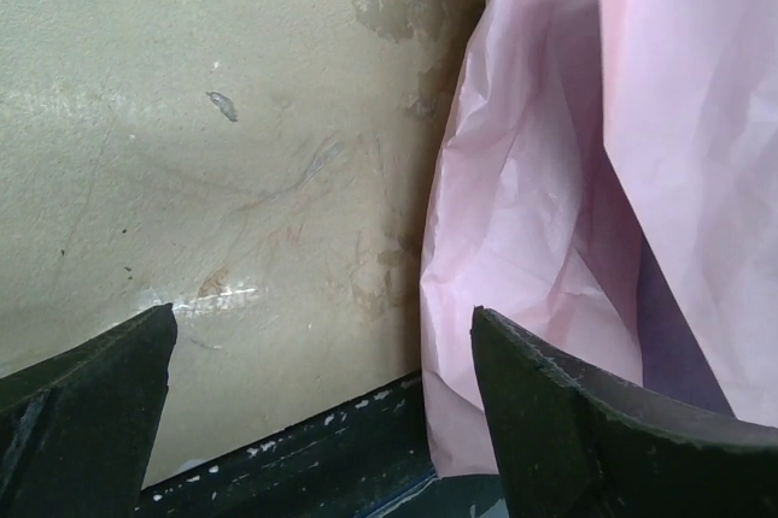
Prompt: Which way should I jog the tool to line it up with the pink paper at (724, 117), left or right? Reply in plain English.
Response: From the hand's current position, the pink paper at (724, 117) is to the right.

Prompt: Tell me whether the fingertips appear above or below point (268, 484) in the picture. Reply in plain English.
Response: The fingertips appear above point (268, 484) in the picture.

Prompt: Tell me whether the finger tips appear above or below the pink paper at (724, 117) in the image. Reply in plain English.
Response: In the image, the finger tips are below the pink paper at (724, 117).

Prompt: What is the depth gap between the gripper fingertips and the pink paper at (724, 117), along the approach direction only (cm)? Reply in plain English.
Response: The pink paper at (724, 117) lies ahead of the gripper tips, along the gripper axis, by 8 cm.

